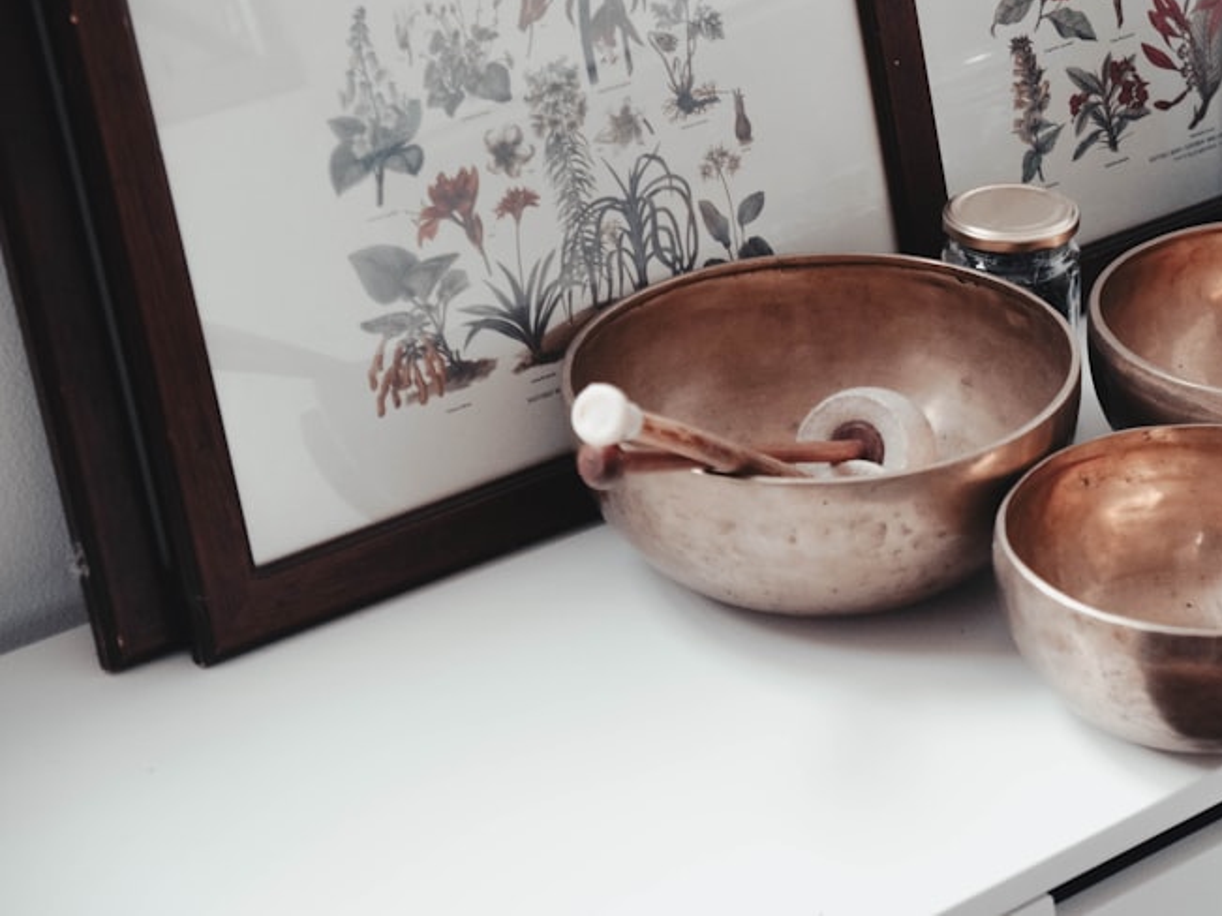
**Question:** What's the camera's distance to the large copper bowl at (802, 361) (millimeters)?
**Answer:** 1501 mm

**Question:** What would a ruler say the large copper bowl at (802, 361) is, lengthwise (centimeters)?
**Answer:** 24.2 cm

